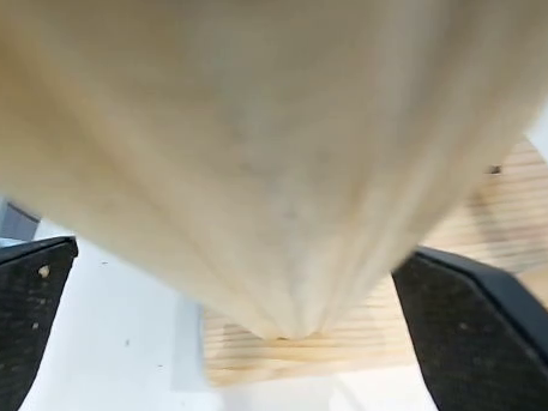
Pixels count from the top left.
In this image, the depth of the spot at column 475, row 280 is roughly 2.6 in.
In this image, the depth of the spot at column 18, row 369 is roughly 2.8 in.
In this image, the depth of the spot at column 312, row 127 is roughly 2.4 in.
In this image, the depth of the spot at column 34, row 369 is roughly 3.0 in.
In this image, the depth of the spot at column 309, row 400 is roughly 7.4 in.
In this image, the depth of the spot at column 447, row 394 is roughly 2.9 in.
